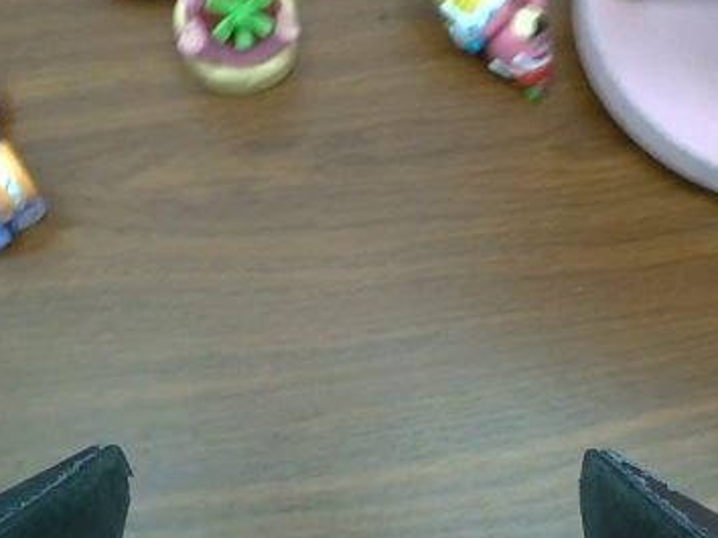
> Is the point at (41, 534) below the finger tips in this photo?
Yes
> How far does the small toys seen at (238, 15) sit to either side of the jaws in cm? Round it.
Left: 5 centimetres
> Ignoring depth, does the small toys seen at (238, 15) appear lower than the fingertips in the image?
No
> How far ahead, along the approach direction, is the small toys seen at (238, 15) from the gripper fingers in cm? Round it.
21 centimetres
